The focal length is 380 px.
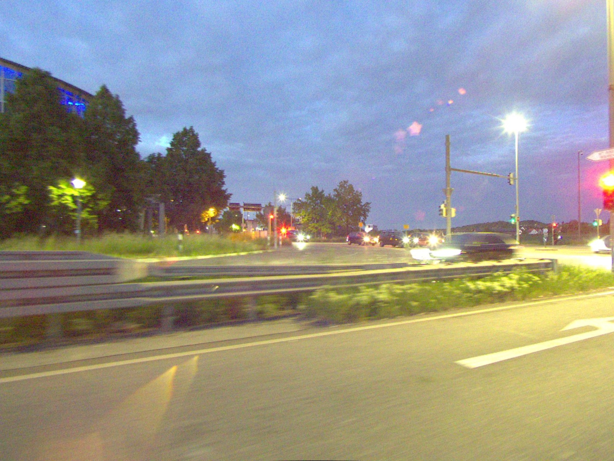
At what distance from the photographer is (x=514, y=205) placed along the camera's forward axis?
35.1 meters

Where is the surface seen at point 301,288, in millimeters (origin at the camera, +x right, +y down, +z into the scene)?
(-86, 975, 6627)

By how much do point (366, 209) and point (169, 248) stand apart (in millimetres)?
56751

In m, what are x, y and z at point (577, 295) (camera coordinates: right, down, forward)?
(6.66, 1.53, 9.08)

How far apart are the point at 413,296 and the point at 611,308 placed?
410cm

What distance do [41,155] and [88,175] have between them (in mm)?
3568

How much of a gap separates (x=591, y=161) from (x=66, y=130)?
2968 centimetres

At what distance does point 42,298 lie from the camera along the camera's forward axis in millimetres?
4650

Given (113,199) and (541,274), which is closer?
(541,274)

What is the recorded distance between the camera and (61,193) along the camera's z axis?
76.2 ft

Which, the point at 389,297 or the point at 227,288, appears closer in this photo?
the point at 227,288

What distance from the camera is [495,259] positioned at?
11.8 m

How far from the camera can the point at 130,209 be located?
1222 inches

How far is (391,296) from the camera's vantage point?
23.1 feet

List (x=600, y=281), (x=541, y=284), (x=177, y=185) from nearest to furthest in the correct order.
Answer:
(x=541, y=284) < (x=600, y=281) < (x=177, y=185)

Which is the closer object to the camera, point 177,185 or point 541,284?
point 541,284

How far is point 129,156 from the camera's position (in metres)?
30.3

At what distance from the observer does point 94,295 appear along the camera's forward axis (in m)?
4.93

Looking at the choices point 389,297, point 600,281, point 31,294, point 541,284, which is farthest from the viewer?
point 600,281

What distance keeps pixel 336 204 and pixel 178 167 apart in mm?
34560

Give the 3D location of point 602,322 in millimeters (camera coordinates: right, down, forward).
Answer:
(5030, 1510, 6257)

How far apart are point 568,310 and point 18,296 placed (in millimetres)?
9047

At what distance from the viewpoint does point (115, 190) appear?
95.1 ft
